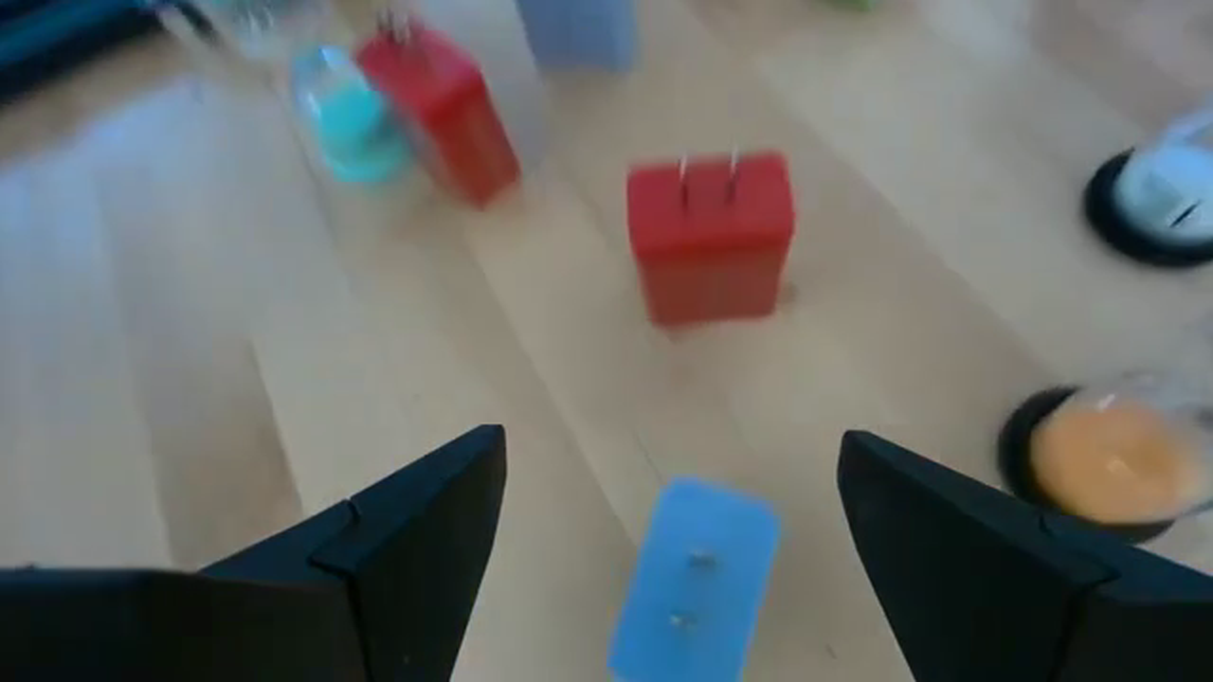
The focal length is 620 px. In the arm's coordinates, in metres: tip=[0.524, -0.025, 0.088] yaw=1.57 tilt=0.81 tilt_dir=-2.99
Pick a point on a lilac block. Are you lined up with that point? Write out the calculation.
Lilac block: at (692, 580)
Going straight down, the gripper lands at: (682, 497)
Gap right in the image ≈ 0.002 m
Gap up in the image ≈ -0.018 m
Image right, in the arm's axes = (cos(yaw), sin(yaw)) = (cos(1.57), sin(1.57)) = (0.001, 1.000)
Image up, in the arm's axes = (-sin(yaw), cos(yaw)) = (-1.000, 0.001)
Move = gap right × image right + gap up × image up = 0.002 × (0.001, 1.000) + (-0.018) × (-1.000, 0.001) = (0.018, 0.002) m
Goal = tip + move = (0.524, -0.025) + (0.018, 0.002) = (0.542, -0.023) m
Length of the move = √(0.018² + 0.002²) = 0.018 m
Lined up (within 0.02 m)? 0.018 < 0.02, so yes
